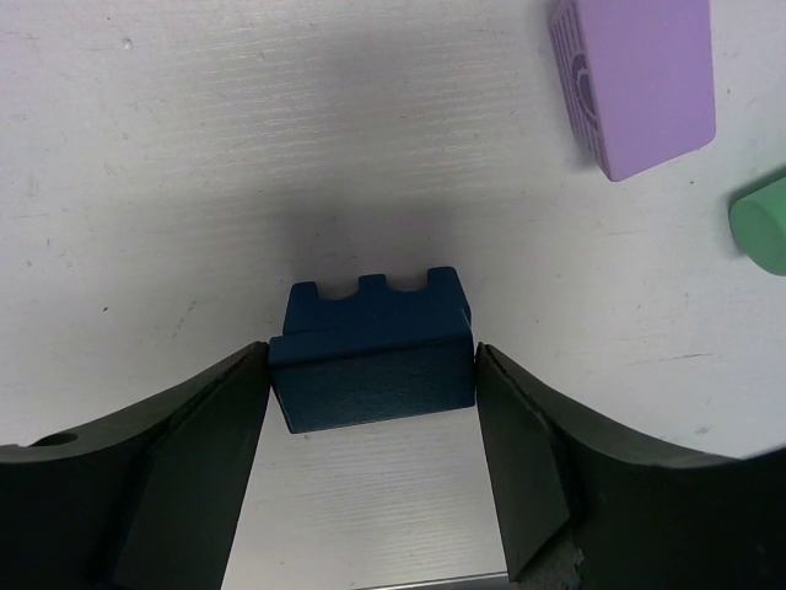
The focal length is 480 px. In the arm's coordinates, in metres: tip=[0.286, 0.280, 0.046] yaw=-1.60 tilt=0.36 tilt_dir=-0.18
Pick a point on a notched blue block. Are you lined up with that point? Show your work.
Notched blue block: at (383, 353)
Spot straight below the gripper: (373, 355)
Error right in the picture: about 0.004 m
Error up in the picture: about 0.008 m
Picture right, in the arm's axes = (cos(yaw), sin(yaw)) = (cos(-1.60), sin(-1.60)) = (-0.029, -1.000)
Picture up, in the arm's axes = (-sin(yaw), cos(yaw)) = (1.000, -0.029)
Move = error right * picture right + error up * picture up = 0.004 * (-0.029, -1.000) + 0.008 * (1.000, -0.029) = (0.008, -0.004) m
New position = tip + move = (0.286, 0.280) + (0.008, -0.004) = (0.294, 0.276) m
Distance to move = sqrt(0.008^2 + (-0.004)^2) = 0.009 m
Lined up (within 0.02 m)? 0.009 < 0.02, so yes
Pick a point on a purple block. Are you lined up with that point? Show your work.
Purple block: at (634, 58)
Spot straight below the gripper: (373, 355)
Error right in the picture: about 0.067 m
Error up in the picture: about 0.082 m
Picture right, in the arm's axes = (cos(yaw), sin(yaw)) = (cos(-1.60), sin(-1.60)) = (-0.029, -1.000)
Picture up, in the arm's axes = (-sin(yaw), cos(yaw)) = (1.000, -0.029)
Move = error right * picture right + error up * picture up = 0.067 * (-0.029, -1.000) + 0.082 * (1.000, -0.029) = (0.080, -0.069) m
New position = tip + move = (0.286, 0.280) + (0.080, -0.069) = (0.366, 0.211) m
Distance to move = sqrt(0.080^2 + (-0.069)^2) = 0.106 m
Lined up (within 0.02 m)? 0.106 >= 0.02, so no
